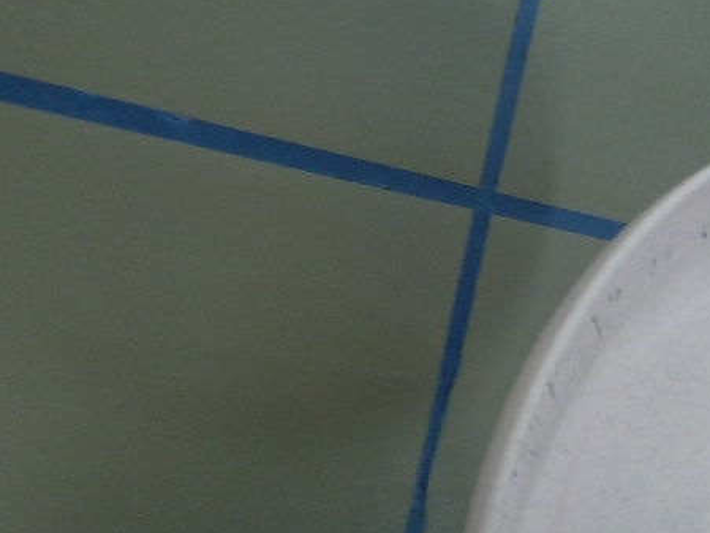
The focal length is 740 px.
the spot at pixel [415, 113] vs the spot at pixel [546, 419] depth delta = 13.7 cm
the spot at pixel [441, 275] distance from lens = 31.9 cm
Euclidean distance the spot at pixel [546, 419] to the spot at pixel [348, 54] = 18.0 cm
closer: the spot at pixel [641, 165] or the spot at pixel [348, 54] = The spot at pixel [348, 54]
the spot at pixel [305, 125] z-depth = 29.3 cm
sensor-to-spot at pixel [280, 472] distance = 30.5 cm
